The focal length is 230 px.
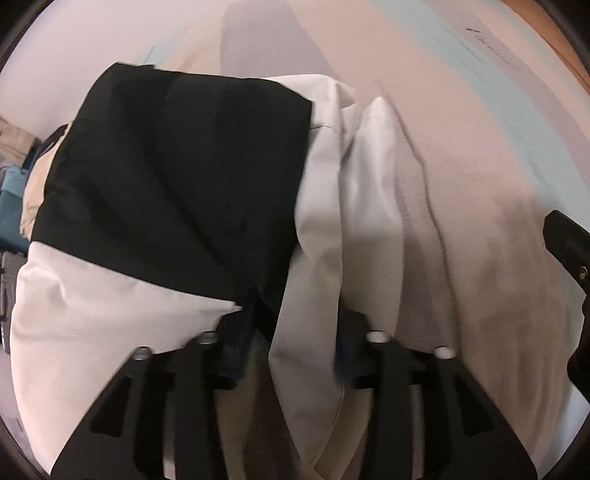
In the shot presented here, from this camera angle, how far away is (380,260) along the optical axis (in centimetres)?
11.3

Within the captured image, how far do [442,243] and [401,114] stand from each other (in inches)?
4.50

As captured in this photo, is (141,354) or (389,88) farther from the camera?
(389,88)

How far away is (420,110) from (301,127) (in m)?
0.12

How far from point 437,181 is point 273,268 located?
0.410 feet

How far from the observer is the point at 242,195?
114mm

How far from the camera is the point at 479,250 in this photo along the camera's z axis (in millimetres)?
109

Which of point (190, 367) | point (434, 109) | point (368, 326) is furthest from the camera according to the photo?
point (434, 109)

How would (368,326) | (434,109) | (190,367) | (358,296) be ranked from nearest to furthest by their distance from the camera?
1. (190,367)
2. (368,326)
3. (358,296)
4. (434,109)

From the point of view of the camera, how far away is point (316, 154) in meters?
0.11

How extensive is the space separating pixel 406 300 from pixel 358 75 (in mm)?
218

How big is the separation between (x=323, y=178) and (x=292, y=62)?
217mm

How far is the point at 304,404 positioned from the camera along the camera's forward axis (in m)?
0.09

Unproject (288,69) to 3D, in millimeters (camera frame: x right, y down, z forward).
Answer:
(-5, -206, 213)

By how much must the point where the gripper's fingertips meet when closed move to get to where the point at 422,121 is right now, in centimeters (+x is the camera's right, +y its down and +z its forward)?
(10.9, -13.6, 1.7)

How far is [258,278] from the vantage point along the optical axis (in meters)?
0.11

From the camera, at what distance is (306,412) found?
8.6 centimetres

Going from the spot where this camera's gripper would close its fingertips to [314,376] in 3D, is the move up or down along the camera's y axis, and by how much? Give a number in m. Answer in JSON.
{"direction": "down", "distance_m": 0.027}

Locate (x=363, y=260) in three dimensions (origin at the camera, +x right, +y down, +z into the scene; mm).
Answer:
(37, 10, 115)

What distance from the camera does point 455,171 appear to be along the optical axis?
0.13 meters

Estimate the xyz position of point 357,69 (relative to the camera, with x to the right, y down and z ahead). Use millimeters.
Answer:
(69, -187, 186)

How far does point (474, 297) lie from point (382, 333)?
8.0cm

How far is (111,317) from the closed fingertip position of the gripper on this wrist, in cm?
18.1

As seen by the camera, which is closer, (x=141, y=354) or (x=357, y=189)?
(x=141, y=354)

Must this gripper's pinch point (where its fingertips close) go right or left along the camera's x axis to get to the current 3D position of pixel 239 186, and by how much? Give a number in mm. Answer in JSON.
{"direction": "left", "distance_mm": 28}

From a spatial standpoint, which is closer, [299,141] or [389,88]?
[299,141]

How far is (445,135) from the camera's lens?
0.14 m
